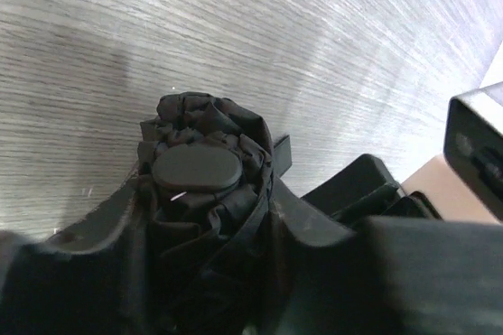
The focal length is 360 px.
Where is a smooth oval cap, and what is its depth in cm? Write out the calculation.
Pixel: (189, 168)
Edges: (152, 167), (241, 167)
Span in pixels = 241 - 152 = 89 px
Actual span ≈ 2.5 cm
Depth = focal length * actual span / span in pixels = 360 * 2.5 / 89 = 10.1 cm
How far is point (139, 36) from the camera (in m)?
0.151
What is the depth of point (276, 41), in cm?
20.8
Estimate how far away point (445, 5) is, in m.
0.351
